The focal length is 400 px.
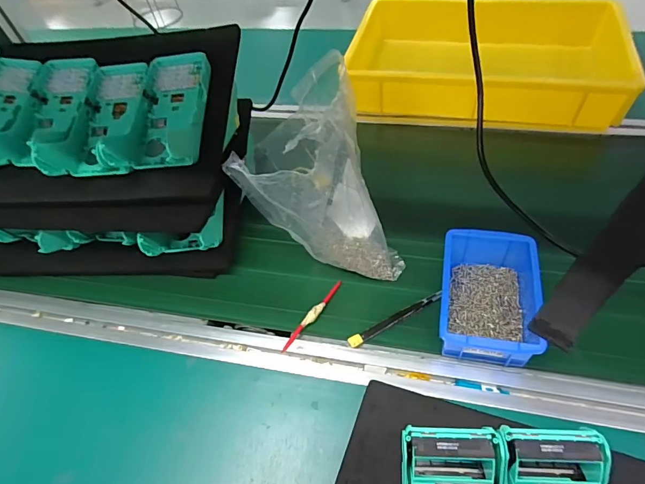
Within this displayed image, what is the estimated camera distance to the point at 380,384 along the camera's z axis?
1.272 ft

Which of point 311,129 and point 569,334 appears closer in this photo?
point 569,334

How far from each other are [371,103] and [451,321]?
15.86 inches

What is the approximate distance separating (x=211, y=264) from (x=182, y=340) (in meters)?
0.100

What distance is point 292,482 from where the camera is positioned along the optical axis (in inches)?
13.96

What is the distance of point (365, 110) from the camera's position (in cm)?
67.8

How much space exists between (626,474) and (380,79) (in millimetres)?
584

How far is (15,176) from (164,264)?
0.653 feet

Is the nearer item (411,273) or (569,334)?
(569,334)

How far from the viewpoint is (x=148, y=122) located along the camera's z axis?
49.6 cm

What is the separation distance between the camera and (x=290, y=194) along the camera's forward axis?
0.405 metres

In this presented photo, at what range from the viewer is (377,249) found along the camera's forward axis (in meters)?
0.501

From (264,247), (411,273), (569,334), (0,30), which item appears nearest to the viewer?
(569,334)

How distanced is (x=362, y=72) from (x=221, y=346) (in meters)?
0.456

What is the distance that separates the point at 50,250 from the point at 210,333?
226mm

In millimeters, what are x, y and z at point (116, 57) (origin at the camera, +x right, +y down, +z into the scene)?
(-262, -234, 546)

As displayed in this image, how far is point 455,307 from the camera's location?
1.444 feet

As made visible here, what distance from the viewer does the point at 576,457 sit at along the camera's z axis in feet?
0.891

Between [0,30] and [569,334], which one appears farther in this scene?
[0,30]

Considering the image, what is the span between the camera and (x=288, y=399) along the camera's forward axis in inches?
15.89

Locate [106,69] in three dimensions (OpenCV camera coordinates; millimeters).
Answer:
(-273, -217, 541)

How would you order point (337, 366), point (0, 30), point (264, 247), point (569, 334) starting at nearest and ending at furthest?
point (569, 334)
point (337, 366)
point (264, 247)
point (0, 30)

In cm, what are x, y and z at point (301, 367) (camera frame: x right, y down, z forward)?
(-2.2, 13.7, 42.6)
